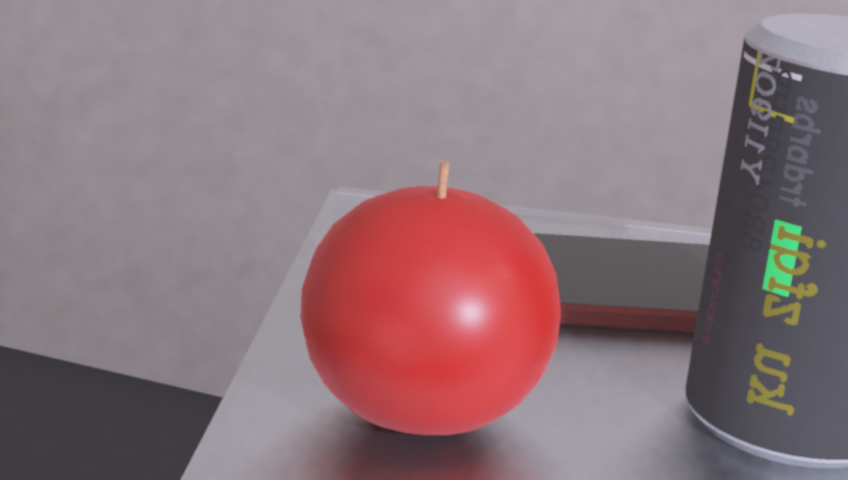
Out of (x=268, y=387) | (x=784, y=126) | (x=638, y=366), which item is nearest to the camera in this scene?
(x=784, y=126)

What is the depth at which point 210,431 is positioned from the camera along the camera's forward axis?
0.402 metres

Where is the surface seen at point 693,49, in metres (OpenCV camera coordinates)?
(0.508, -0.359, 2.661)

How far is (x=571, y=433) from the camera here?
41.9cm

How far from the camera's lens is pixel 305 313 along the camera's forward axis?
1.302ft

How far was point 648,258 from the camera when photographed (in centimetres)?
54.2

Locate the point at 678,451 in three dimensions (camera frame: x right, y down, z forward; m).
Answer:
(0.075, 0.062, 0.415)

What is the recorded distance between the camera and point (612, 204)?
280.5 cm

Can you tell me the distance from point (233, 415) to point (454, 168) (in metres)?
2.484

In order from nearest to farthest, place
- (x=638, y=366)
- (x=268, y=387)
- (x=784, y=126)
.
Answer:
(x=784, y=126) < (x=268, y=387) < (x=638, y=366)

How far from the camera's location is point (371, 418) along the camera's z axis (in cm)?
39.6

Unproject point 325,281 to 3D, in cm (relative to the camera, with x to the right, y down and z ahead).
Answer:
(-2.7, 1.1, 38.7)

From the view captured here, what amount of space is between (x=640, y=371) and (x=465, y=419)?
0.097m

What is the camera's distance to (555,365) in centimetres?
46.3

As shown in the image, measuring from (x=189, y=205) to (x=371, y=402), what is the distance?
2767 millimetres

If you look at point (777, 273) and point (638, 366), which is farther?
point (638, 366)

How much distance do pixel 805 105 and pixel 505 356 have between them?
10.5 centimetres

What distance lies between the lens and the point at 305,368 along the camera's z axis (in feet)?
1.460

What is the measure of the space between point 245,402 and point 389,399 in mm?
58

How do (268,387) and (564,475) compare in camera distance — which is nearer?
(564,475)

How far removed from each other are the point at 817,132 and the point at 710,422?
0.096m

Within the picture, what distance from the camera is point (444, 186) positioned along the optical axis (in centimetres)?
39.5

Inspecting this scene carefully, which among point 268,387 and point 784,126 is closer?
point 784,126
